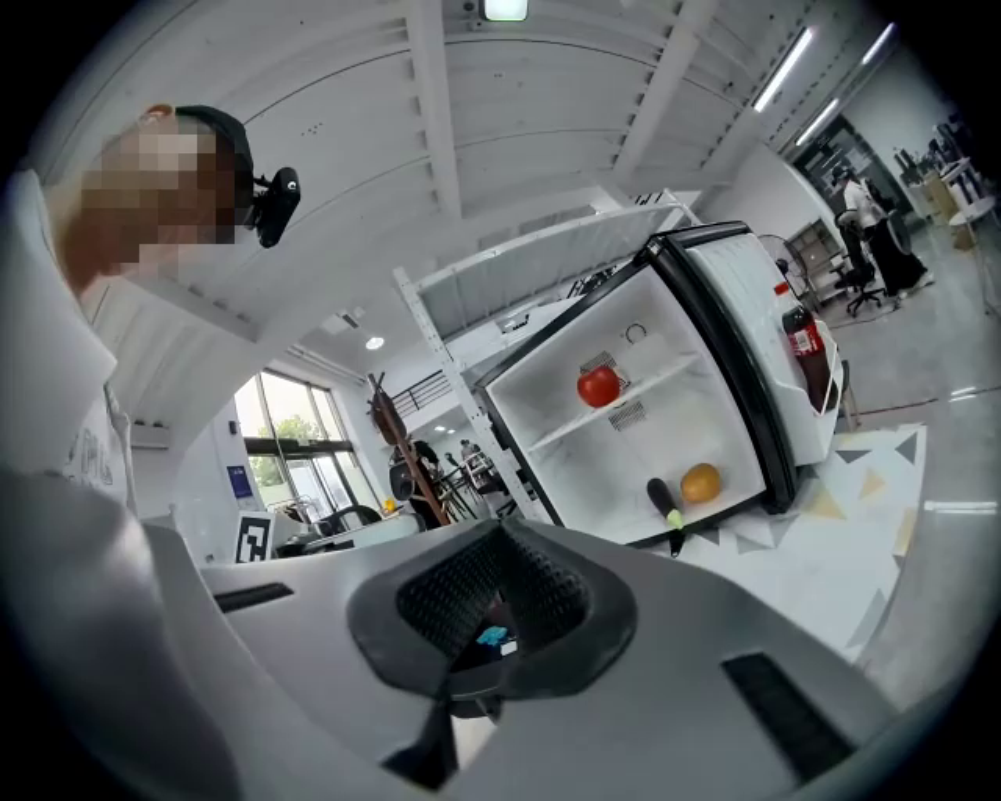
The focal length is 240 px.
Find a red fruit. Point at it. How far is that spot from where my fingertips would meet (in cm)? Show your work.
Where the fingertips would meet: pixel (486, 513), depth ~ 10.7 cm
Red fruit: pixel (599, 385), depth ~ 40.2 cm
Forward = object depth - fingertip depth = 40.2 - 10.7 = 29.5 cm
Right of the fingertips ~ 18.2 cm
Down from the fingertips ~ -8.2 cm
Straight-line distance = sqrt(forward**2 + right**2 + down**2) = sqrt(29.5**2 + 18.2**2 + (-8.2)**2) = 35.6 cm
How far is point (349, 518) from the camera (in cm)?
75.6
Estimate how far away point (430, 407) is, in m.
6.231
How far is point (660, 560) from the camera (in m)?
0.061
